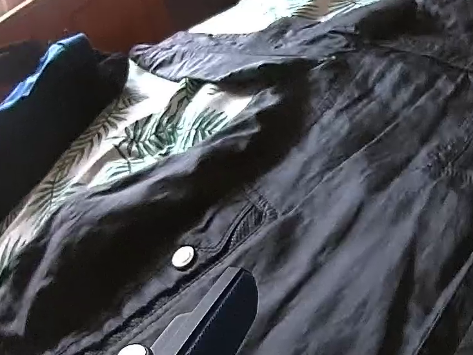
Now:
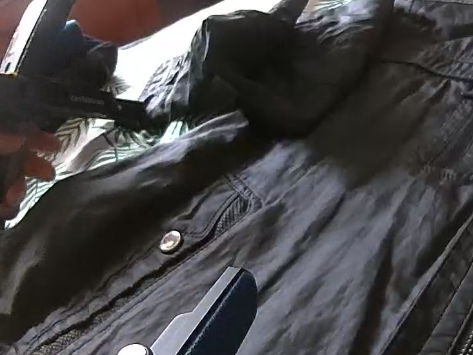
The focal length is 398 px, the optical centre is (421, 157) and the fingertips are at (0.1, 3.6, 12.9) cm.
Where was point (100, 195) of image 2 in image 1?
[112, 211]
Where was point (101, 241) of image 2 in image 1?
[113, 258]
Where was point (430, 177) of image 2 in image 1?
[451, 180]
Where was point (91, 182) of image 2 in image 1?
[102, 197]
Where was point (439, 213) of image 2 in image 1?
[462, 218]
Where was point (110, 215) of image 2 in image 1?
[122, 232]
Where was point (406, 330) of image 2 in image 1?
[430, 345]
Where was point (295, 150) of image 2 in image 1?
[310, 156]
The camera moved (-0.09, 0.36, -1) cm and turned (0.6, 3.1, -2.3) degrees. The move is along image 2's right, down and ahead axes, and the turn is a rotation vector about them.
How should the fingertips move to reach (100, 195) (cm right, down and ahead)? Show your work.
Same point in image 1: (112, 211)
Lens distortion: too large to triangulate
Estimated depth: about 17.2 cm
Right of the camera: about -18.4 cm
Down from the camera: about 2.2 cm
From the fingertips = (right, down, depth) - fingertips = (-18.4, 2.2, 17.2) - (0.1, 3.6, 12.9) = (-18.5, -1.4, 4.3) cm
Would closing now pinch that exact spot? no
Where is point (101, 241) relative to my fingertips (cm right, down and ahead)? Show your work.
Same point in image 1: (113, 258)
Lens distortion: too large to triangulate
Estimated depth: about 16.2 cm
Right of the camera: about -17.6 cm
Down from the camera: about 4.6 cm
From the fingertips = (right, down, depth) - fingertips = (-17.6, 4.6, 16.2) - (0.1, 3.6, 12.9) = (-17.7, 1.0, 3.3) cm
Would closing now pinch that exact spot? no
